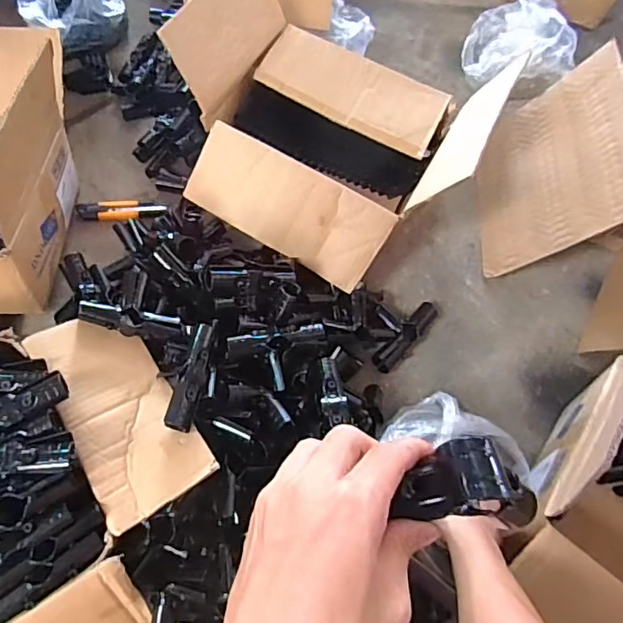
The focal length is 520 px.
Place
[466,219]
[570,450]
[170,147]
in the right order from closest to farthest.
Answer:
[570,450] < [170,147] < [466,219]

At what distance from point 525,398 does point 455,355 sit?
0.387ft

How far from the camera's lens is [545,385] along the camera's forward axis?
0.88 meters

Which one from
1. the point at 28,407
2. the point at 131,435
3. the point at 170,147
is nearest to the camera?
the point at 28,407

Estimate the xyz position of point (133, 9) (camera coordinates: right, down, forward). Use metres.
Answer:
(-0.390, -0.654, 1.064)

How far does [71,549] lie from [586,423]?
0.61m

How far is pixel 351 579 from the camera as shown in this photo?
22.9 cm

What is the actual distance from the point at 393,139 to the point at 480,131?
0.16 metres

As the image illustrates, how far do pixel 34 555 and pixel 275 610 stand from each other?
1.353ft

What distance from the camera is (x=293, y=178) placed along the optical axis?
0.78 m

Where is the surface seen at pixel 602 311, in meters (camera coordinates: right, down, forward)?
(0.465, -0.002, 0.948)

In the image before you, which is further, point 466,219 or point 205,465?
point 466,219

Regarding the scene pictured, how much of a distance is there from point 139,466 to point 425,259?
594 millimetres

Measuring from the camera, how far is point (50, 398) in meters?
0.54

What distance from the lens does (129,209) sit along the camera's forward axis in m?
0.85

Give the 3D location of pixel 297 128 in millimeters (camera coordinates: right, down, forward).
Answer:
(-32, -316, 897)

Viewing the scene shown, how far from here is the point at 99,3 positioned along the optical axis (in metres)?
0.94

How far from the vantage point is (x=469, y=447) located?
0.30 meters

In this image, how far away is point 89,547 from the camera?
0.53 meters

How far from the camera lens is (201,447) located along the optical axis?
603 mm

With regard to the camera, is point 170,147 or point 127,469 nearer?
point 127,469

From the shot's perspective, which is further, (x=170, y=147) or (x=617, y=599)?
(x=170, y=147)

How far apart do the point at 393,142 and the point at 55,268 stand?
57.2cm
